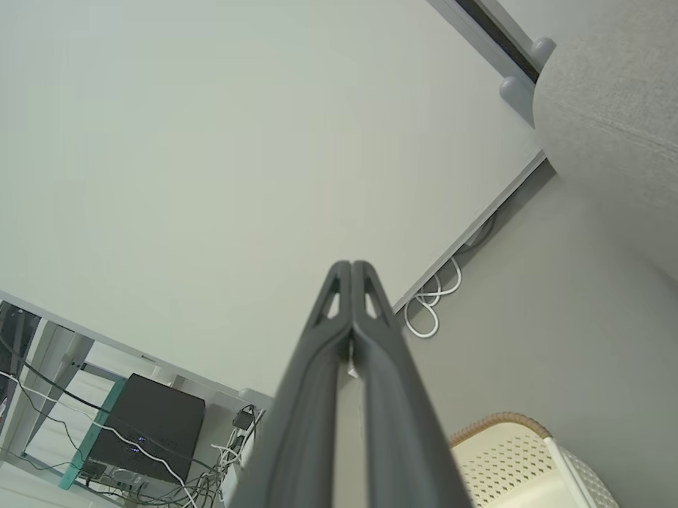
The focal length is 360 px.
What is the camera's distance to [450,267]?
884 mm

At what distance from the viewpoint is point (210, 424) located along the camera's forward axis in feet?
6.691

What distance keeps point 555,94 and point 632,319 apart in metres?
0.355

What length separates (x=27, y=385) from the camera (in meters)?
1.135

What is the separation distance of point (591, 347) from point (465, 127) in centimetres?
43.2

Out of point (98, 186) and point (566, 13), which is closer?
point (566, 13)

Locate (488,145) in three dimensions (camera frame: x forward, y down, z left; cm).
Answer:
(68.6, -21.3, -29.2)

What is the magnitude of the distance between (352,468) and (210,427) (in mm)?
1496

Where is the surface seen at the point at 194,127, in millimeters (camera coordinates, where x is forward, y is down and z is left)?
(641, -226, 258)

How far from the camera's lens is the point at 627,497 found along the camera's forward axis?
389 mm

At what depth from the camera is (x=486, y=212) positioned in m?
0.759

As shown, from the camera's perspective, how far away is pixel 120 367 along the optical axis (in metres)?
2.195

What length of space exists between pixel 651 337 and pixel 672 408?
0.093 metres

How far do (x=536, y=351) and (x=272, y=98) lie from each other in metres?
0.624

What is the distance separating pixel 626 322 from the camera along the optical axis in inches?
19.13

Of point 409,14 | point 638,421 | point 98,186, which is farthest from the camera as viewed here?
point 98,186

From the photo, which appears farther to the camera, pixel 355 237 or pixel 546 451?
pixel 355 237

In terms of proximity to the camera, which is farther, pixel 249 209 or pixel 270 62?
pixel 249 209

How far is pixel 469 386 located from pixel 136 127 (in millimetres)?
767

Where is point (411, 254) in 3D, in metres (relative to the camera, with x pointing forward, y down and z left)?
(0.799, 0.002, -0.162)

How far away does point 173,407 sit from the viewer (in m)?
2.142

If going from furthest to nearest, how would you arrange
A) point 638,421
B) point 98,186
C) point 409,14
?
1. point 98,186
2. point 409,14
3. point 638,421

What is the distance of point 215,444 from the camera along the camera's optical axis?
70.17 inches
